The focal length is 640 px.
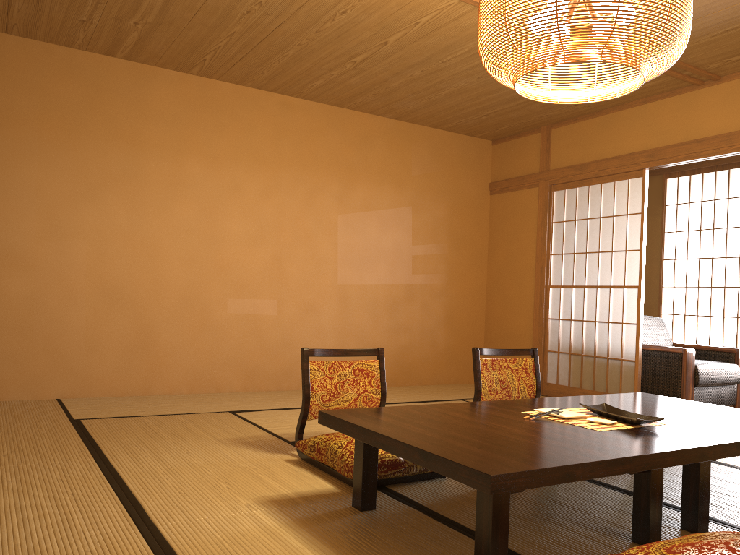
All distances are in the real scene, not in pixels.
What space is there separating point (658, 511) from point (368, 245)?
3.98 metres

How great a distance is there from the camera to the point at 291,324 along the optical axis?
547 cm

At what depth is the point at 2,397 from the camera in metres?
4.37

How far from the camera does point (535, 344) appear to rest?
597cm

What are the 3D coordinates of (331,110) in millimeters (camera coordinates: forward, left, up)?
(5652, 341, 1582)

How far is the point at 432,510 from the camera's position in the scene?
2457 mm

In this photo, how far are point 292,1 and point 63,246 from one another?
92.8 inches

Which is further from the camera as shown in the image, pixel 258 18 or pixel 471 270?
pixel 471 270

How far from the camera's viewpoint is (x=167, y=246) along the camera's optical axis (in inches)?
194

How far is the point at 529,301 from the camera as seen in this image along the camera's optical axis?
6.07 meters

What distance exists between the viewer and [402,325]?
6065 mm

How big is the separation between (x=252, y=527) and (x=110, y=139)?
350 cm

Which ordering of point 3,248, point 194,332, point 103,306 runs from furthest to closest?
point 194,332 → point 103,306 → point 3,248

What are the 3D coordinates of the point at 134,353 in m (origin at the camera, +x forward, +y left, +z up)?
(4.81, 1.77, -0.47)

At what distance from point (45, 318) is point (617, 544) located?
12.9ft

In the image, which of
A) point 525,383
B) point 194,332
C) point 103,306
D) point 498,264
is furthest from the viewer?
point 498,264

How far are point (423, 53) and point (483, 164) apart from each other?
2.34m

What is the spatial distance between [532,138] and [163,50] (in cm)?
342

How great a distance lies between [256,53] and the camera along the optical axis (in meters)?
4.51

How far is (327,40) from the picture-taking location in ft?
13.9

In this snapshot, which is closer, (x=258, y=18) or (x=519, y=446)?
(x=519, y=446)

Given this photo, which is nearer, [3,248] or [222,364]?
[3,248]

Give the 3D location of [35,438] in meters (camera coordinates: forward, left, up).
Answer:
(3.33, 1.74, -0.77)
